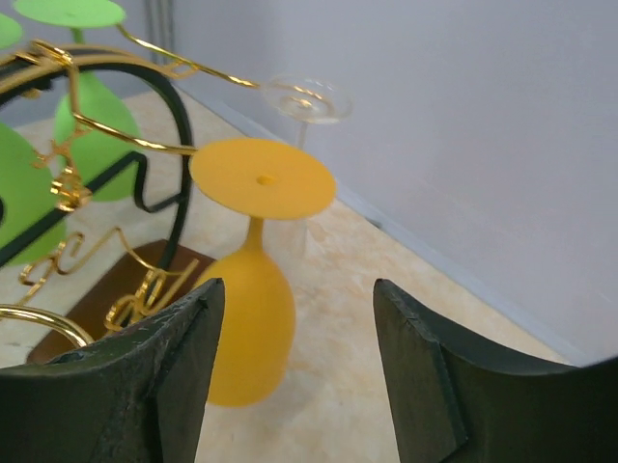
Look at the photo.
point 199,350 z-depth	11 cm
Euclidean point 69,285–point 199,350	38 cm
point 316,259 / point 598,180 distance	32 cm
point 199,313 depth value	11 cm
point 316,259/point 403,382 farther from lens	point 316,259
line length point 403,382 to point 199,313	6 cm
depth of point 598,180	38 cm
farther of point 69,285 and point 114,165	point 69,285
